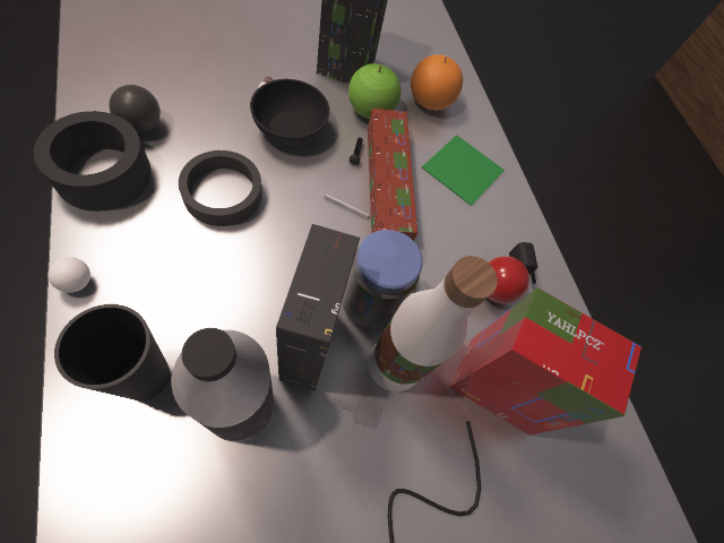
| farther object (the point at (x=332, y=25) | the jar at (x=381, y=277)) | the point at (x=332, y=25) |
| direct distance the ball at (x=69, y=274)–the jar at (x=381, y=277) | 12in |
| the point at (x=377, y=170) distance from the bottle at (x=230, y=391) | 14in |
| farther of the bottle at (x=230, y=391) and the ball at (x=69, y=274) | the ball |
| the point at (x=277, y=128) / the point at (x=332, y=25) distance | 6in |
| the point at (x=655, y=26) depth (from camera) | 80in |
